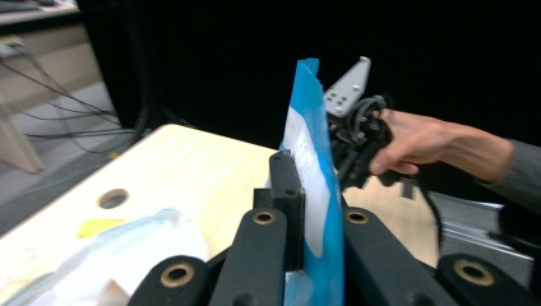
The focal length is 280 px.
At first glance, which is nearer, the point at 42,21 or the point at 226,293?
the point at 226,293

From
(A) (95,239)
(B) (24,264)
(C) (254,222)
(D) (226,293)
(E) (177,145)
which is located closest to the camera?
(D) (226,293)

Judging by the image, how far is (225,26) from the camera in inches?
44.21

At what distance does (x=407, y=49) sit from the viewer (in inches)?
36.20

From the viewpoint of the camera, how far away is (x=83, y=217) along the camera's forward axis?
0.441 meters

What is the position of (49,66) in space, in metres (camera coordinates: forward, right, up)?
(1.382, -1.115, 0.435)

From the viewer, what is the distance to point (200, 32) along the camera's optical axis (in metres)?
1.181

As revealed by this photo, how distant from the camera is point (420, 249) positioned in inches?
16.12

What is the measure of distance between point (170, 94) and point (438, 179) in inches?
54.97

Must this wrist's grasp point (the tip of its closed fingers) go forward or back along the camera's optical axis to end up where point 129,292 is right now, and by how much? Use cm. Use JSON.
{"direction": "forward", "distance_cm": 17.4}

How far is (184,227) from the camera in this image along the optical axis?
35.7 centimetres

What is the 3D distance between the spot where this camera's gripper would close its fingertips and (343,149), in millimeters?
258

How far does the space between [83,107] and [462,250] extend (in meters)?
2.455

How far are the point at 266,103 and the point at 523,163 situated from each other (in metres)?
1.008

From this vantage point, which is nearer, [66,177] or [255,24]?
[255,24]

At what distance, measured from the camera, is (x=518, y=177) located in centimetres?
32.6

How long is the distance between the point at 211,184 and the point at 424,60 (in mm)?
830

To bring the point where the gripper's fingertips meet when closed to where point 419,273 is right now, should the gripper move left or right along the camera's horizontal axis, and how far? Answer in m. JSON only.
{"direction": "right", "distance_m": 0.019}

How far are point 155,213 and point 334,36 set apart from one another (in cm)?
89.1

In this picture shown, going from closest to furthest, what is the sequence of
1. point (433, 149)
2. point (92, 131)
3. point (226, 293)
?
point (226, 293) → point (433, 149) → point (92, 131)

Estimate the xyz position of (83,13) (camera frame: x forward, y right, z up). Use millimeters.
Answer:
(1050, -715, 535)

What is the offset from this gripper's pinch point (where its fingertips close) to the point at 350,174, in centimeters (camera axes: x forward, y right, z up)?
(20.7, 8.2, -1.7)

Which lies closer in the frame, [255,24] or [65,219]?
[65,219]

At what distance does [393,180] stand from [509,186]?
0.131m

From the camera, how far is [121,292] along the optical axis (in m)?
0.320

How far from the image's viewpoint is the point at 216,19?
3.679ft

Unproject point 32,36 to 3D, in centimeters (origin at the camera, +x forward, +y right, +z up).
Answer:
(128.4, -111.1, 54.6)
